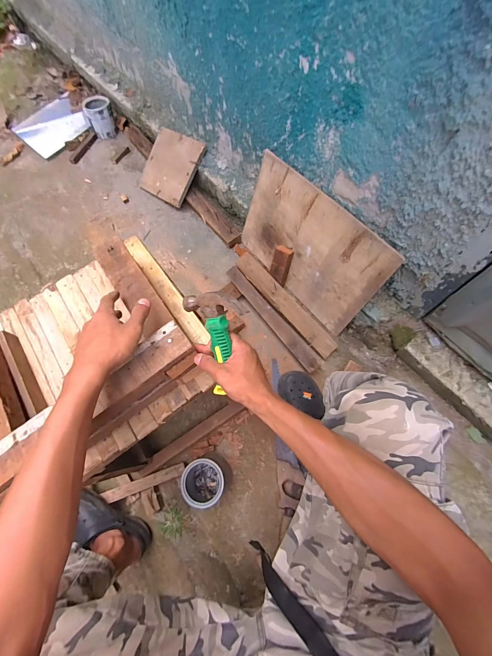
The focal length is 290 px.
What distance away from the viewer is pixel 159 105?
4.044 feet

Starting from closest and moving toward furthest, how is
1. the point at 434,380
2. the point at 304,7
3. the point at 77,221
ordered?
the point at 304,7
the point at 434,380
the point at 77,221

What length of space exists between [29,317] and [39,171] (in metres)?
1.139

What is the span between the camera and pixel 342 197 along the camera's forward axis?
0.754 m

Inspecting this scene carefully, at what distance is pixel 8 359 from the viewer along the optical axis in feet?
1.757

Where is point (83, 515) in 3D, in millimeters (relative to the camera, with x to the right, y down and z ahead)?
(-400, 462, 721)

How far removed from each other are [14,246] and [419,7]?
145.9 centimetres

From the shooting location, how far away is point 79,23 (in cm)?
133.9

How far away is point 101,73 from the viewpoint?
1379 mm

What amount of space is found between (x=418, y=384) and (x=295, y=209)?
0.651 m

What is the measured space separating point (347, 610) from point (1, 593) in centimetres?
37.0

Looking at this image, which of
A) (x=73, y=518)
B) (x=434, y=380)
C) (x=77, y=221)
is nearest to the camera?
(x=73, y=518)

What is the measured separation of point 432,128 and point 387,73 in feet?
0.389

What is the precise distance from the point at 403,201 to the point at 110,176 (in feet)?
4.042

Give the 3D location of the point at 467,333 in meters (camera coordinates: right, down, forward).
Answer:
(0.553, 0.014, 0.730)

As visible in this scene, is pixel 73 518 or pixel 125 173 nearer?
pixel 73 518

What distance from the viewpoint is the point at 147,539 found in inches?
30.32

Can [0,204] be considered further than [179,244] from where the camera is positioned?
Yes

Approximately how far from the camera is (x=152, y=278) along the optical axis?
605mm

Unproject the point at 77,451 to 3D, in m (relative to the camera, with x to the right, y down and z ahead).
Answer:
(-0.181, 0.132, 0.314)

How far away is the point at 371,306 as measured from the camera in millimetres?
867

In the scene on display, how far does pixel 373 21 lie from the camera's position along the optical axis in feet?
1.488

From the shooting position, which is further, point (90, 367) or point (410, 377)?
point (410, 377)
